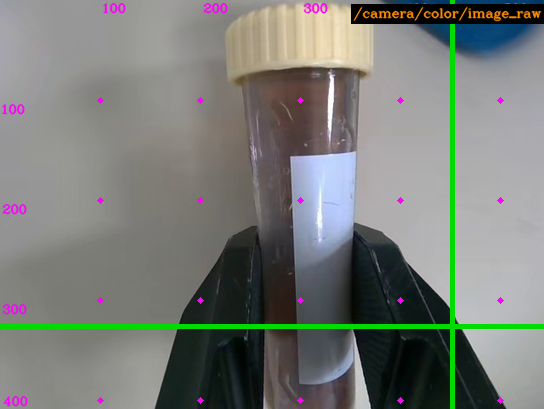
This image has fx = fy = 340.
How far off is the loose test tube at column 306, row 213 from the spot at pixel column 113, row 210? Approx. 7.0cm
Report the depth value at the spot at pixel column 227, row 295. Approx. 6.6cm
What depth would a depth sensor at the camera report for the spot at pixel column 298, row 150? Approx. 7.1cm
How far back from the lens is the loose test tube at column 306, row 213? Approx. 7.3cm
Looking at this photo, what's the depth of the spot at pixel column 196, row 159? Approx. 10.6cm
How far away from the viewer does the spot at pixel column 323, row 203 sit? Approx. 7.3cm
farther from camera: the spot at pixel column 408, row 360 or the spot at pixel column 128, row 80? The spot at pixel column 128, row 80
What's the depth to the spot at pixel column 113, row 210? Approx. 11.1cm
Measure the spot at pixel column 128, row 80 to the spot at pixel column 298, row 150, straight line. Approx. 6.8cm
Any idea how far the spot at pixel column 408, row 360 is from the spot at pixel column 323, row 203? Approx. 3.4cm
